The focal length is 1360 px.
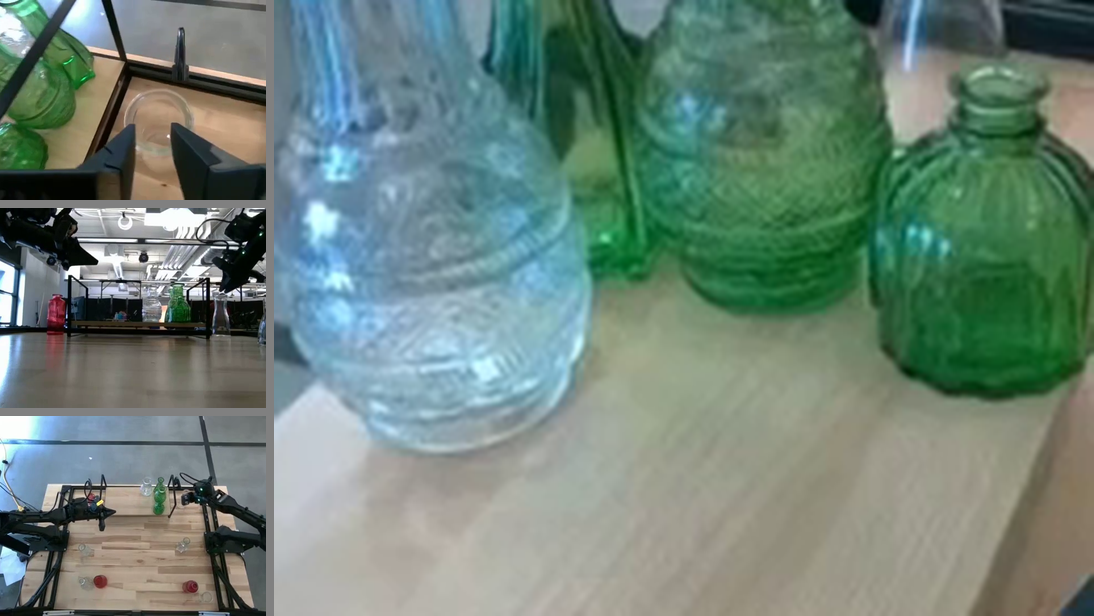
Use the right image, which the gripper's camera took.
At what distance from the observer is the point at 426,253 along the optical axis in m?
0.34

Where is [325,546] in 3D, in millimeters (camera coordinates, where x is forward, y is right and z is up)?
(352, -82, -58)

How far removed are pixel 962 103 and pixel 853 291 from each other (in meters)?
0.08

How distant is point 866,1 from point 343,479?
16.17 inches

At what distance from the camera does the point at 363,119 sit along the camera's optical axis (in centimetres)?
33.3

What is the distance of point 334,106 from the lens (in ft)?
1.09

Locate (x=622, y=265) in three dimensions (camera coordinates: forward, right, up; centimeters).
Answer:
(43.0, -1.6, 1.2)

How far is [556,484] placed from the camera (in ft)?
1.18

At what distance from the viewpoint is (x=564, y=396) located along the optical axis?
39.1 centimetres

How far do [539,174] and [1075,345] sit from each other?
0.15 meters

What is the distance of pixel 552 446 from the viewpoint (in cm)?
37.4

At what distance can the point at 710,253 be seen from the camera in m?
0.40

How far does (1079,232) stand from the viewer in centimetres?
35.8

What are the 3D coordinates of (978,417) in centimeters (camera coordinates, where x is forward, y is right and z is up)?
(36.4, 8.0, -2.9)

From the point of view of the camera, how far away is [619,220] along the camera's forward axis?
42.5cm

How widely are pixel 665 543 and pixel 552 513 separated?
0.101 ft
